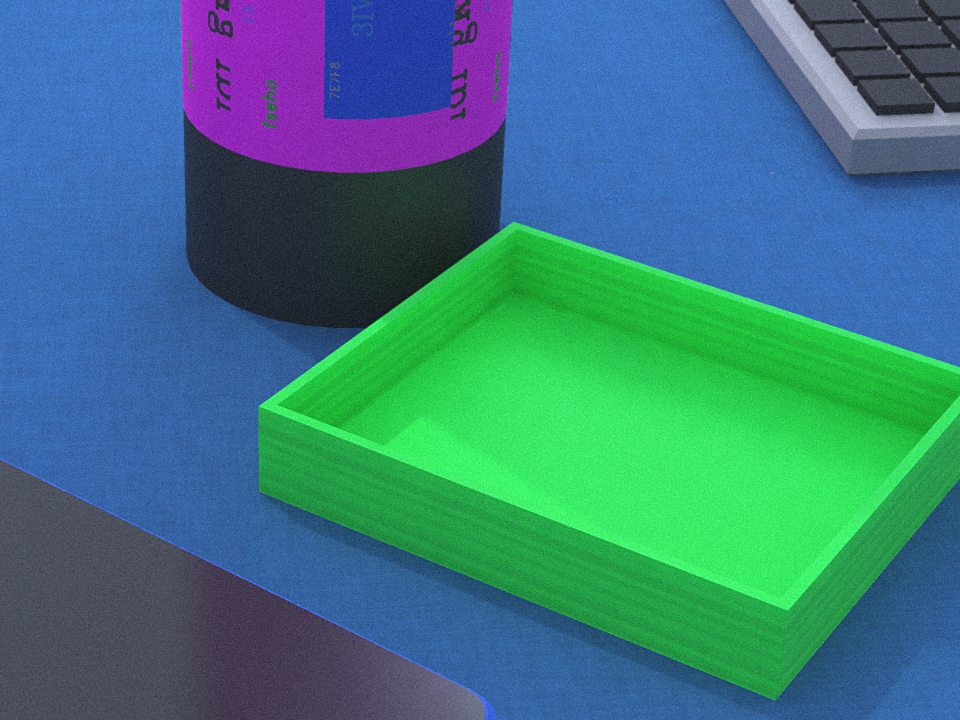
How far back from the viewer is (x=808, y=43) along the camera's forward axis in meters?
0.669

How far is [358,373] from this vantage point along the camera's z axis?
506mm

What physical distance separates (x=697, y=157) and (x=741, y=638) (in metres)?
0.224

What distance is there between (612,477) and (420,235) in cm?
8.2

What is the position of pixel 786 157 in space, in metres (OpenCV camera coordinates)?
(0.082, -0.054, 0.638)

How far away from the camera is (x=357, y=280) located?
54.3cm

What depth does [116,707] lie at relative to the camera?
0.417m

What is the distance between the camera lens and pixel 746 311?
52.6cm

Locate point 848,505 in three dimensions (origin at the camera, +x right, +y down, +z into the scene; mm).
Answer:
(76, 30, 491)

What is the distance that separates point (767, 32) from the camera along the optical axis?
0.686 m

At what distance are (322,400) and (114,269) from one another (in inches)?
3.73

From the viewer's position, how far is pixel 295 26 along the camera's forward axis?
0.512 m

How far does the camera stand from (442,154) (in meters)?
0.535

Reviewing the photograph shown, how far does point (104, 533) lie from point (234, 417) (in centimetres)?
6.1

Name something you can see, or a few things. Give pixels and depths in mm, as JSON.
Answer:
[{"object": "tray", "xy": [625, 450], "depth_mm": 505}]

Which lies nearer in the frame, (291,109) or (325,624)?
(325,624)

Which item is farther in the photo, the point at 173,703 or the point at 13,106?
the point at 13,106
